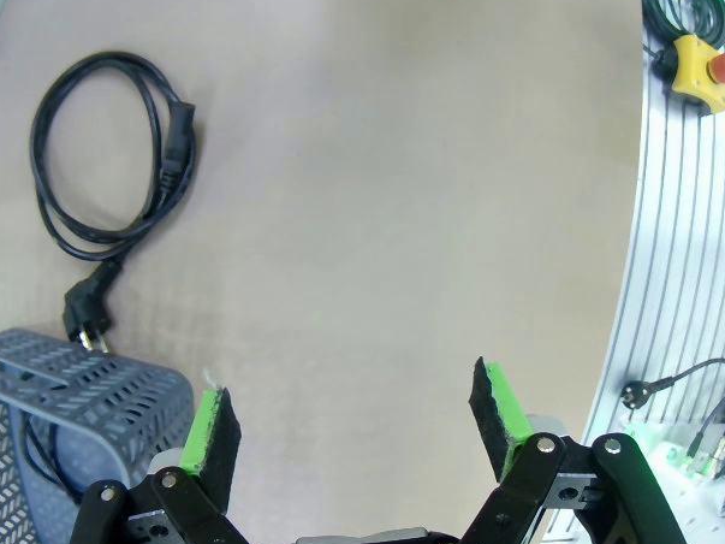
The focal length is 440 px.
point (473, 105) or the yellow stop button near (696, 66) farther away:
The yellow stop button near (696, 66)
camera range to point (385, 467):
30.9cm
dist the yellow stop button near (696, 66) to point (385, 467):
53.9cm
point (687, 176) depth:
42.7cm
